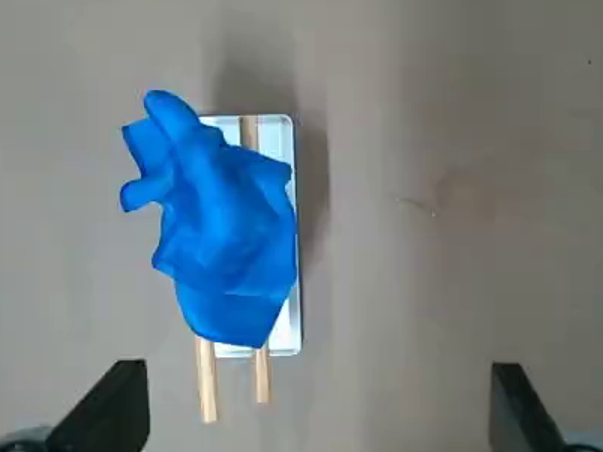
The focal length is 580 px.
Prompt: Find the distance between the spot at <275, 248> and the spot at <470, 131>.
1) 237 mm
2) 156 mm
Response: 1

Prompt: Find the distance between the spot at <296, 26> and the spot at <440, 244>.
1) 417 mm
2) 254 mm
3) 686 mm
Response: 2

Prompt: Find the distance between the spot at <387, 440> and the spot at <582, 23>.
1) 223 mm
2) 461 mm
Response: 2

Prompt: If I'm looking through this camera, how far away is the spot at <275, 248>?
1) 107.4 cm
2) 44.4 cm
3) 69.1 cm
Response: 2

